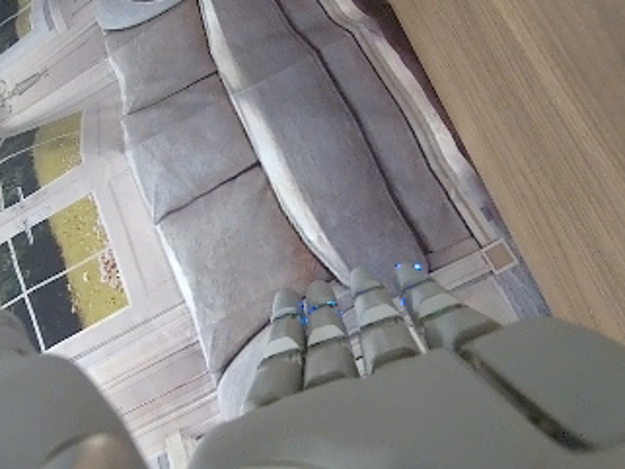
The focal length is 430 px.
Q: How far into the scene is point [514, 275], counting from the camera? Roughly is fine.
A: Around 0.46 m
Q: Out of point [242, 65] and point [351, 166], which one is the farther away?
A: Point [242, 65]
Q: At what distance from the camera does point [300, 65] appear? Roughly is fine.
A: Around 0.58 m
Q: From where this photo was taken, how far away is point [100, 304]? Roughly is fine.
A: Around 0.51 m
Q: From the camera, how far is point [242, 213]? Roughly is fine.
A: Around 0.52 m
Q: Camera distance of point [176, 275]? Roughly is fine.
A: Around 0.51 m
